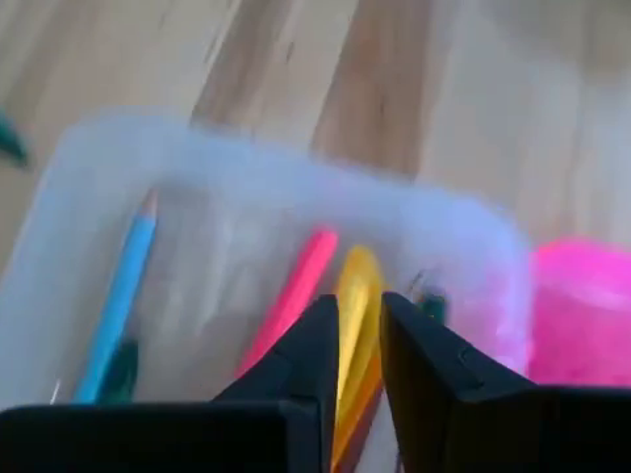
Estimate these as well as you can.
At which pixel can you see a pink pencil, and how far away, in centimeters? x=296, y=292, 13.5cm
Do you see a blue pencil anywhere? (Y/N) Y
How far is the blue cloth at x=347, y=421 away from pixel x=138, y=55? I don't see the blue cloth anywhere in the frame.
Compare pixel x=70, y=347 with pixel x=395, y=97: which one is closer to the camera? pixel x=70, y=347
